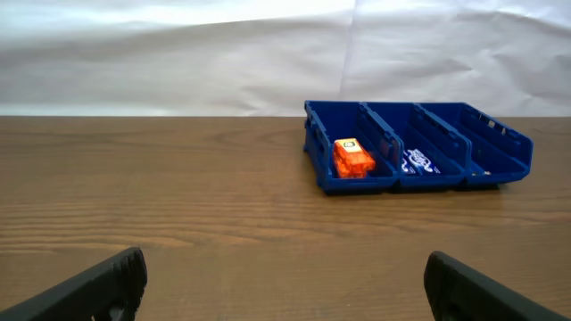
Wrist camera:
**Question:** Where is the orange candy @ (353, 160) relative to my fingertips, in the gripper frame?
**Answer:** 8.3 centimetres to the right; 10.3 centimetres down; 29.1 centimetres forward

